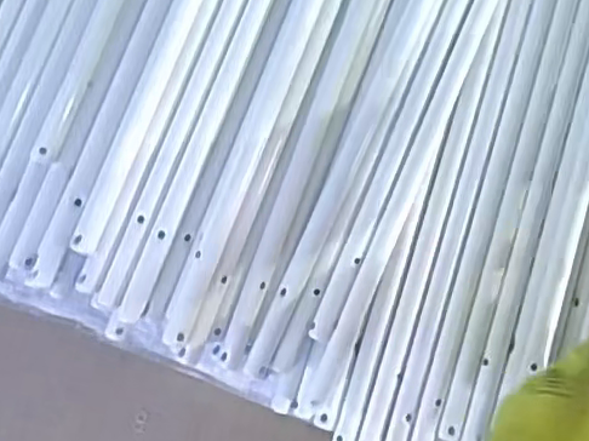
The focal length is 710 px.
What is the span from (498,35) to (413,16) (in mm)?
66

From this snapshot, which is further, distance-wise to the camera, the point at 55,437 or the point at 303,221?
the point at 55,437

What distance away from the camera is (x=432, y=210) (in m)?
0.51

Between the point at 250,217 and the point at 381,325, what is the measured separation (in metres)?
0.12

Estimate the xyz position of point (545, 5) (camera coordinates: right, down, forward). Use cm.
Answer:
(18.7, -16.0, 50.4)

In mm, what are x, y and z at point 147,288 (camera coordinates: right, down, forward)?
(-97, 45, 487)

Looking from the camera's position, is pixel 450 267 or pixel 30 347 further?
pixel 30 347

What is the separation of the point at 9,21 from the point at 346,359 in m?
0.36

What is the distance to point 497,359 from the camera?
19.46 inches

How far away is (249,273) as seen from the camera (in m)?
0.50

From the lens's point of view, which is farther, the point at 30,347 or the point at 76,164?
the point at 30,347

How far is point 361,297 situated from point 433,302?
5.2cm

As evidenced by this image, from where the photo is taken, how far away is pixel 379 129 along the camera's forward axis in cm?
50.1

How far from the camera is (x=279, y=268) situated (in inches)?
19.68

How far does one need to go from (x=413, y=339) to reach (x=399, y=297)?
3.1cm

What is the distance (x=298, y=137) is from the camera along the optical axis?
1.625ft

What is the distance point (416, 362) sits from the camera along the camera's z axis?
503 millimetres

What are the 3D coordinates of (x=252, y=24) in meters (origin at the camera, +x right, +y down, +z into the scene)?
(-0.029, -0.136, 0.491)

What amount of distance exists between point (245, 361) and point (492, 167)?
222mm

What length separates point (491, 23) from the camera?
50.5 cm

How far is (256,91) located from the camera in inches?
19.34
